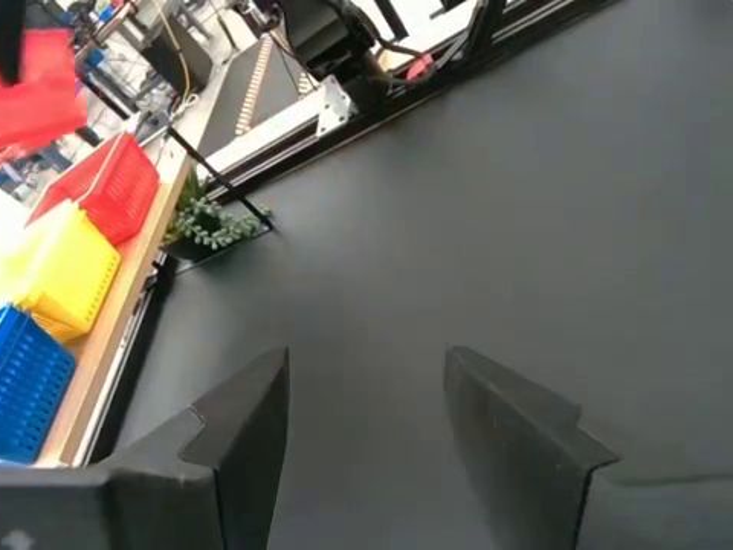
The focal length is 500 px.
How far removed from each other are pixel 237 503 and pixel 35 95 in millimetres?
305

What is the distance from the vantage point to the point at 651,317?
12.94 inches

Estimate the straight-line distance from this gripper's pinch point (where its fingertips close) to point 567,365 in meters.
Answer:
0.267

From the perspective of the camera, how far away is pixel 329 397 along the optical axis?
16.88 inches

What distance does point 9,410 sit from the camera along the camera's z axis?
1.081 ft

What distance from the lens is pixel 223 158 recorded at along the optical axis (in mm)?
881

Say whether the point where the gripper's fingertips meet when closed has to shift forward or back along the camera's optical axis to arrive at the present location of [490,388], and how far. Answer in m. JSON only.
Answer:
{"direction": "back", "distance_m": 0.026}

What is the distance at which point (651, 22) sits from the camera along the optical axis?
19.23 inches

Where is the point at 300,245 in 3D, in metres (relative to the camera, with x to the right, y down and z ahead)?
(-0.081, -0.036, 0.591)

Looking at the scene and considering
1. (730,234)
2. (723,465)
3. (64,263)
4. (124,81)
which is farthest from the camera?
(124,81)

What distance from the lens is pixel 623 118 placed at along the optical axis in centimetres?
43.7

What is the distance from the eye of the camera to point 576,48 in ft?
1.727

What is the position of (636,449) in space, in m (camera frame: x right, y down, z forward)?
(0.034, 0.022, 0.065)

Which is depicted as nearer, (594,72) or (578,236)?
(578,236)

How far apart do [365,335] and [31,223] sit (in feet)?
1.185

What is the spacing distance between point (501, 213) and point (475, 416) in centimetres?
38.0

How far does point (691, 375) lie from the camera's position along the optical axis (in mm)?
297

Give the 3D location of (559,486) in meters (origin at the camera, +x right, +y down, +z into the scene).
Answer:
(0.025, 0.027, 0.066)

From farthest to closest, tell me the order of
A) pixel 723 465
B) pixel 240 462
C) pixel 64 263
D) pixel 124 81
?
pixel 124 81 > pixel 64 263 > pixel 723 465 > pixel 240 462

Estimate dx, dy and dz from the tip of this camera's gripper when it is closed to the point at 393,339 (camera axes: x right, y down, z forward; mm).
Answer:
(22, 36, 320)

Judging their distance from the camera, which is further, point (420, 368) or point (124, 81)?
point (124, 81)

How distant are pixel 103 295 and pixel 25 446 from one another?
14.7cm

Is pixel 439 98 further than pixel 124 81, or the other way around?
pixel 124 81

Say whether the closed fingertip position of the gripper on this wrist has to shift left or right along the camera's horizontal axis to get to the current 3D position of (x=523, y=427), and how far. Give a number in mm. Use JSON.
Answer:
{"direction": "right", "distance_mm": 22}

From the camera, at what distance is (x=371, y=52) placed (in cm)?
60.4

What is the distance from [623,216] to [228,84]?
4.063 metres

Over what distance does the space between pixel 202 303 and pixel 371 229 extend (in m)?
0.258
